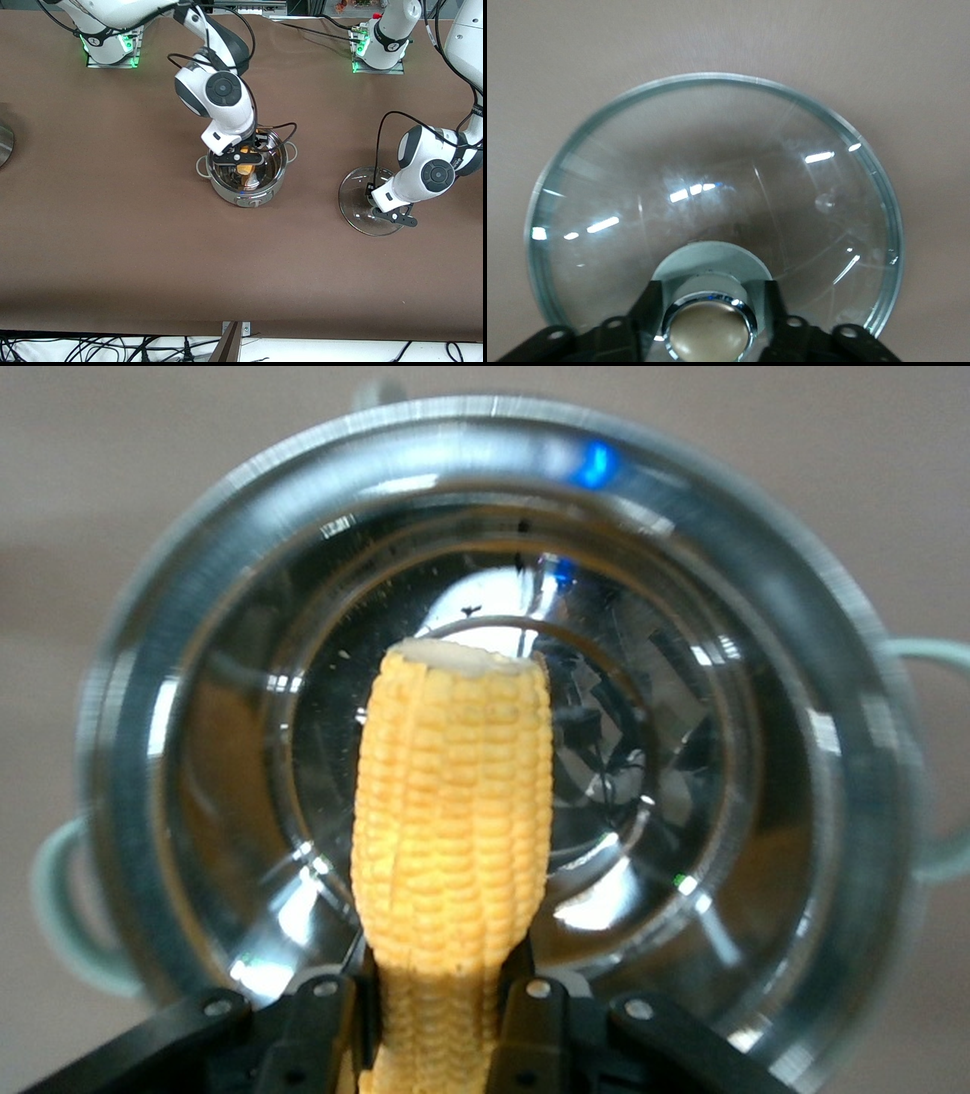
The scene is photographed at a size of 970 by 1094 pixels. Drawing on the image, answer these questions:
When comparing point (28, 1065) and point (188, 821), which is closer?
point (188, 821)

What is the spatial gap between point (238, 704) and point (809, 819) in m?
0.200

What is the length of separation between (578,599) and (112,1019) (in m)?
0.359

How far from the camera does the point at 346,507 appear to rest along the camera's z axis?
0.588ft

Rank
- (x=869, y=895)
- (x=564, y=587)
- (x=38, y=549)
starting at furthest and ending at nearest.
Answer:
(x=38, y=549), (x=564, y=587), (x=869, y=895)

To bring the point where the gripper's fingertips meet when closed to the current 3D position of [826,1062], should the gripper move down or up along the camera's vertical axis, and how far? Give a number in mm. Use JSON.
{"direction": "down", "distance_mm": 39}

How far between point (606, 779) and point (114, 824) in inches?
6.82

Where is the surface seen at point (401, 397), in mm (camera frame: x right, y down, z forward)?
(-40, -150, 262)

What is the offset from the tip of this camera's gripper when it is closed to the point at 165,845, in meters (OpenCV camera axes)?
(-0.091, -0.024, 0.021)

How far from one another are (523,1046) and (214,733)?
0.152 m

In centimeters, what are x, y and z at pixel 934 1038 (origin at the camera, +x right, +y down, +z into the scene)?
(23.2, 15.9, 30.3)

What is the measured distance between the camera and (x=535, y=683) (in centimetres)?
12.2

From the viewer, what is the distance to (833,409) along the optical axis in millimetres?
245

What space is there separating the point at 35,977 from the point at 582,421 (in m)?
0.427

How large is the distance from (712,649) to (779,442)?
0.109m

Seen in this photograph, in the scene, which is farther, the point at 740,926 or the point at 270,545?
the point at 740,926

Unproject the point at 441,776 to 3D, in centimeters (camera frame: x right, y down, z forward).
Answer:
(-1.0, 0.9, 11.6)

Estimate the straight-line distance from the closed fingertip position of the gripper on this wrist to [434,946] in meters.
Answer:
0.043

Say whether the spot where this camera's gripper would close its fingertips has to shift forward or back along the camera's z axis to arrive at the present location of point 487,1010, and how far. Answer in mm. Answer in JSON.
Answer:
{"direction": "back", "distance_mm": 35}

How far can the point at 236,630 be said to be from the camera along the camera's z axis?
0.188 meters

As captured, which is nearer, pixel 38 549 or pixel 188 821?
pixel 188 821

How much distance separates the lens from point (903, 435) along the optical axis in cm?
24.4

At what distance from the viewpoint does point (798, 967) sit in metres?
0.183

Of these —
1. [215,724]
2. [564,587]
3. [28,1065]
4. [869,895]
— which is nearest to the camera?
[869,895]

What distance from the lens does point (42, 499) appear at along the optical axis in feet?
0.949

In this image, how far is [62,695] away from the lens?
1.019 ft

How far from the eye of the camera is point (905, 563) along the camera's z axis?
10.02 inches
